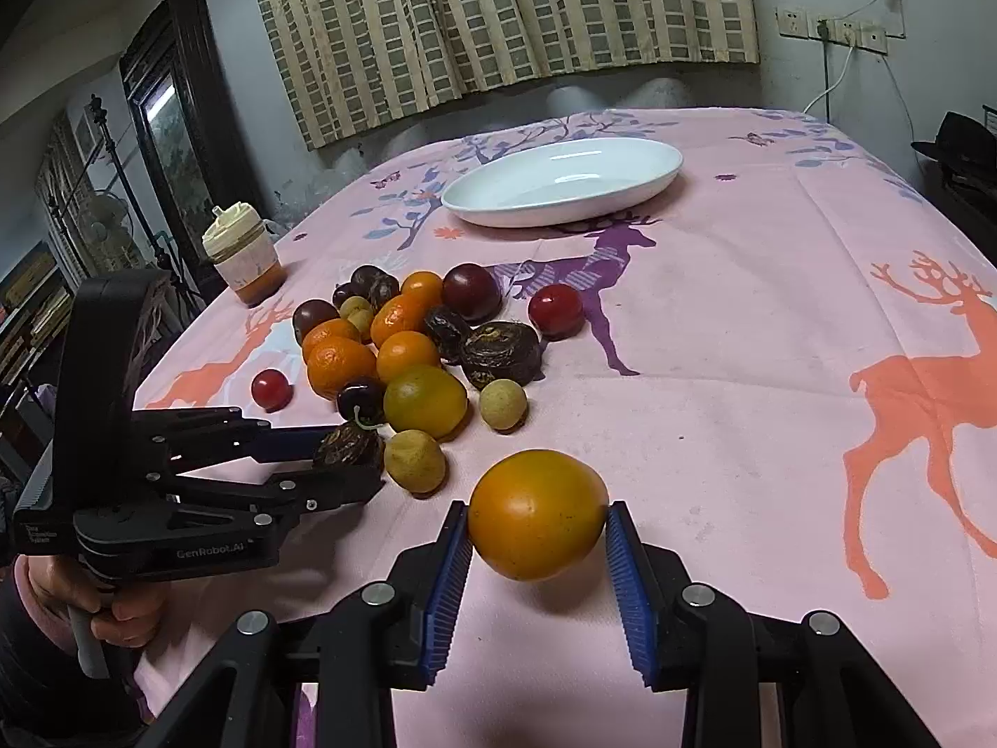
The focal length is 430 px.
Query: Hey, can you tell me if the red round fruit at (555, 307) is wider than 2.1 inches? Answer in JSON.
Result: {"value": false}
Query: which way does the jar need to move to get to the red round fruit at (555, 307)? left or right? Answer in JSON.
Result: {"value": "right"}
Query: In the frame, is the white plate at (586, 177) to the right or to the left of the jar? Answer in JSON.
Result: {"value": "right"}
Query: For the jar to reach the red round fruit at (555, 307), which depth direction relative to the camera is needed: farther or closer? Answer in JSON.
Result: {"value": "closer"}
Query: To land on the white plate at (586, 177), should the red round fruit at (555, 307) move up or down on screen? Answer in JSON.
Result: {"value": "up"}
